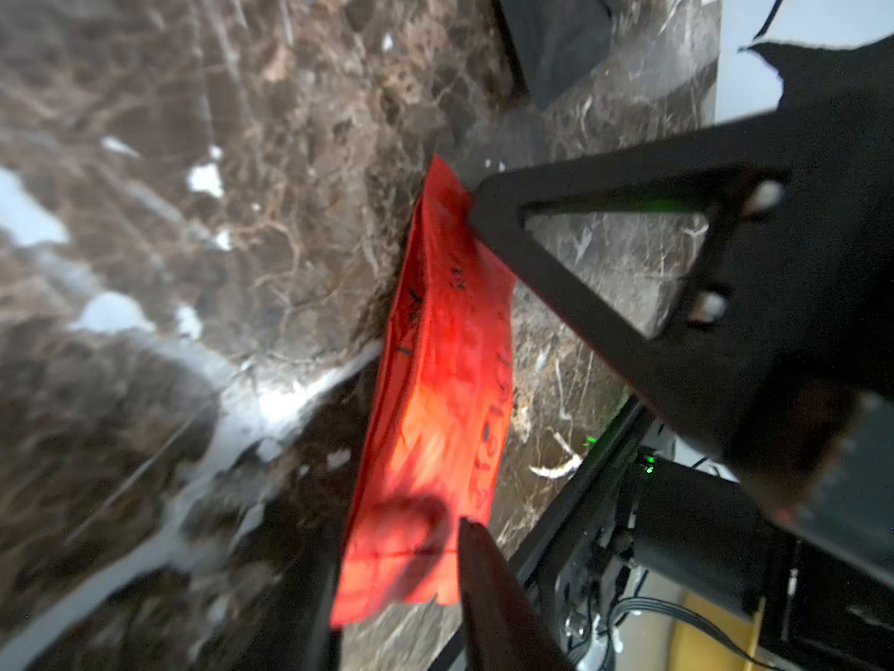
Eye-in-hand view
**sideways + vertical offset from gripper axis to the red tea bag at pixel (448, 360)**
right: 1 centimeter / up: 4 centimeters

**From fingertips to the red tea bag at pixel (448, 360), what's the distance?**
approx. 4 centimeters

